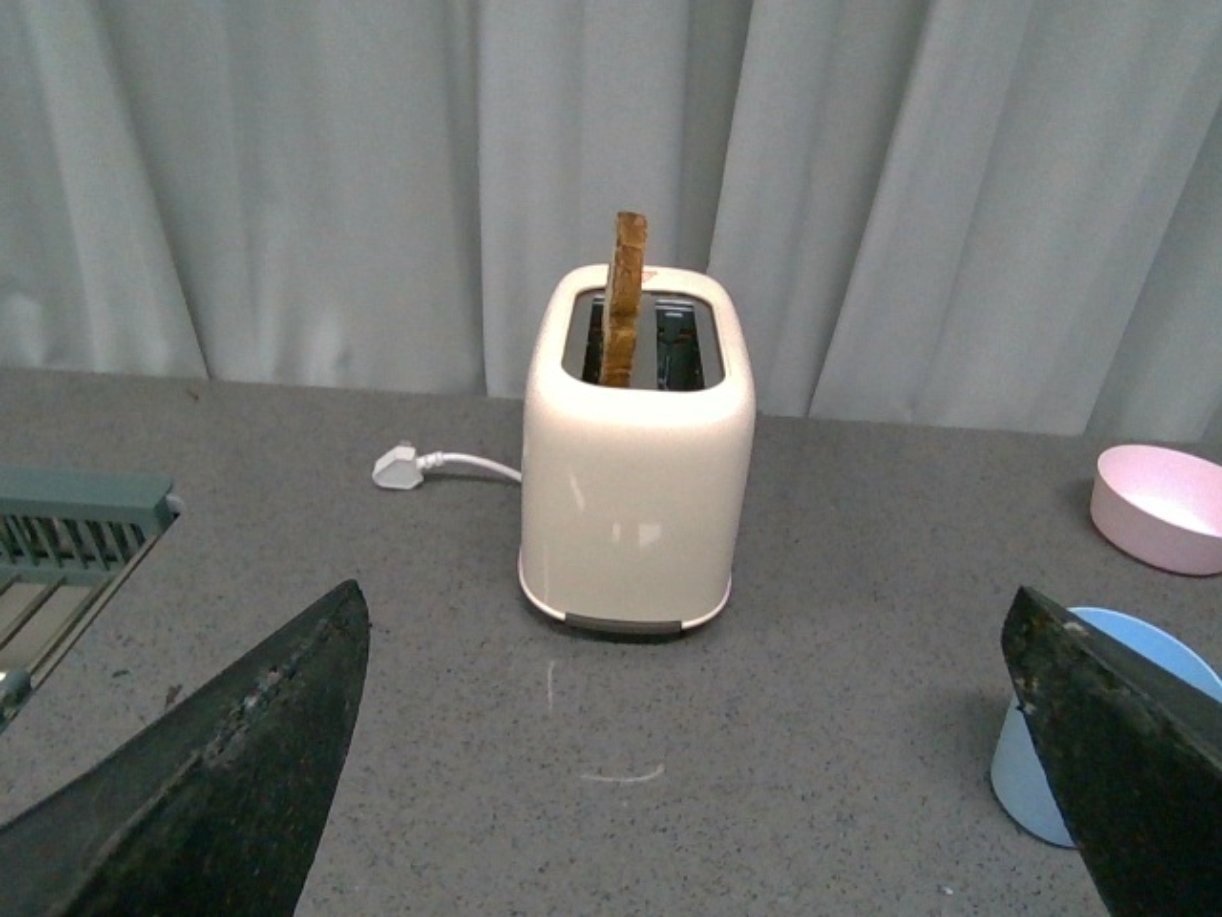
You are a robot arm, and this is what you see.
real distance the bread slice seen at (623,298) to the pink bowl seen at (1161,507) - 51.3 cm
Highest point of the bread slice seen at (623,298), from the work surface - 23.4 cm
